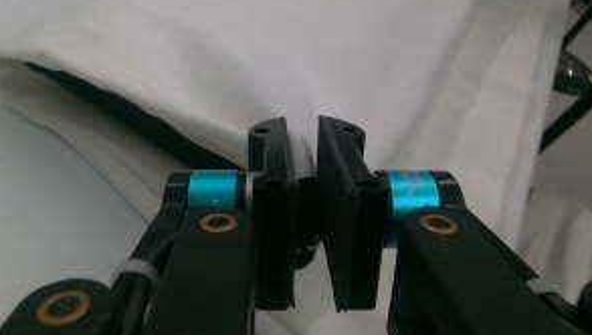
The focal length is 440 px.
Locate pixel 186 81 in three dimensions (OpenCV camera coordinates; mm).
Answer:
(-41, -32, 160)

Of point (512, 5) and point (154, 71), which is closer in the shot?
point (154, 71)

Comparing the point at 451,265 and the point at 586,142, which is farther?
the point at 586,142

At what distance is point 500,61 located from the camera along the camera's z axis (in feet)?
0.97

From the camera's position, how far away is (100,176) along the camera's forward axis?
0.15 m

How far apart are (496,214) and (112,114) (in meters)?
0.17

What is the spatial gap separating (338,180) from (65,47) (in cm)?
12.2

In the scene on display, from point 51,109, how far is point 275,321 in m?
0.12

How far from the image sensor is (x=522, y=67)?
0.30 metres

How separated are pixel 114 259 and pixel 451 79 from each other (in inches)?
8.37

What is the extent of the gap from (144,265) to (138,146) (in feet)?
0.34

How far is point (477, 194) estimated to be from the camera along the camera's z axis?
0.674 ft

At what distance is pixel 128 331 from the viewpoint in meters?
0.06

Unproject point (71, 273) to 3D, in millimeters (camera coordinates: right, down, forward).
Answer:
(-69, 33, 131)

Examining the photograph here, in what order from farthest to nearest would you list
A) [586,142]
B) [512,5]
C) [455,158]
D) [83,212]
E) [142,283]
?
[586,142] → [512,5] → [455,158] → [83,212] → [142,283]

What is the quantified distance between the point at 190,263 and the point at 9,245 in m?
0.10

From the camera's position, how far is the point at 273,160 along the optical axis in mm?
90

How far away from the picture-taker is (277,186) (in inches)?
3.23

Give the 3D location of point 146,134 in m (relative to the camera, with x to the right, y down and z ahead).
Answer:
(-0.058, -0.013, 0.165)

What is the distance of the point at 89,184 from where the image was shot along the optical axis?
0.15 metres

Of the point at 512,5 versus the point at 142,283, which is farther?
the point at 512,5

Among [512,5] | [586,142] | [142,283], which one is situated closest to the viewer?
[142,283]

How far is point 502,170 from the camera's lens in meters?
0.22
